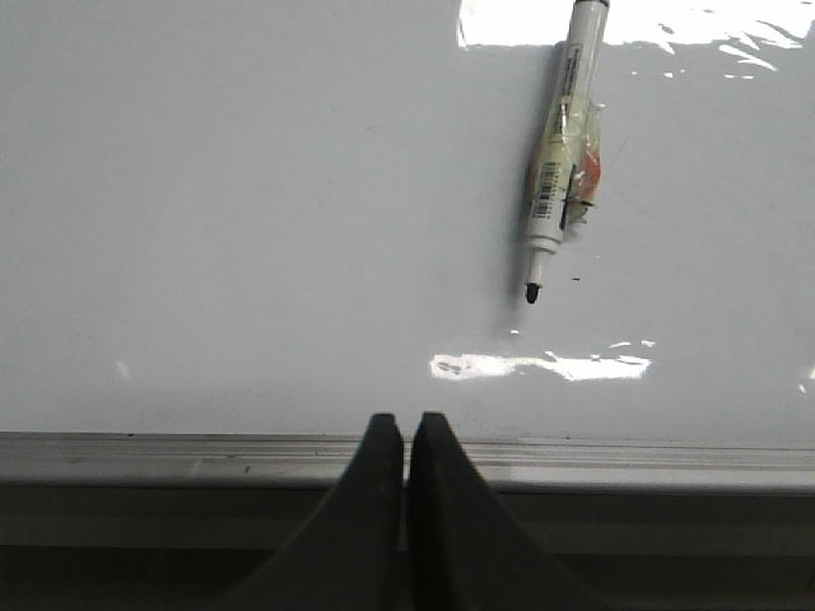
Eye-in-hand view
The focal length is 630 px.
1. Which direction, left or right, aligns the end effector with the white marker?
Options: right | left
right
